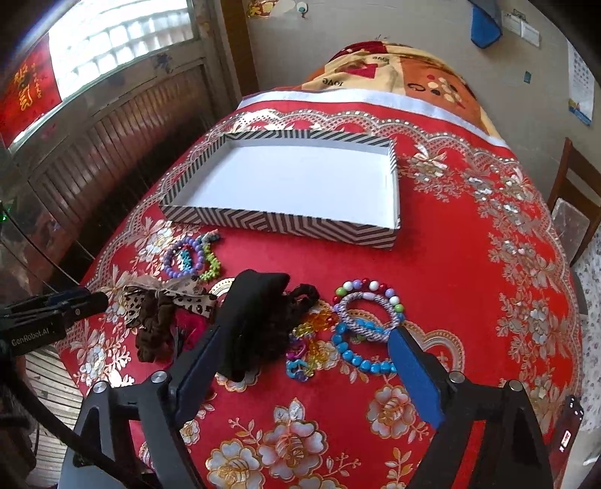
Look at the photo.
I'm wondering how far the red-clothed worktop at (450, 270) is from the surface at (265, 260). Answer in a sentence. The surface at (265, 260) and the red-clothed worktop at (450, 270) are 0.217 metres apart.
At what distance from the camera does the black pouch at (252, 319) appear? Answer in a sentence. The camera is separated from the black pouch at (252, 319) by 0.188 metres.
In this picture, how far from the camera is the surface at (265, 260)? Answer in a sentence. The distance between the lens and the surface at (265, 260) is 0.261 metres.
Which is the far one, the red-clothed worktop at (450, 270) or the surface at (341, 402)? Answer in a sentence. Looking at the red-clothed worktop at (450, 270) and the surface at (341, 402), the one further back is the red-clothed worktop at (450, 270).
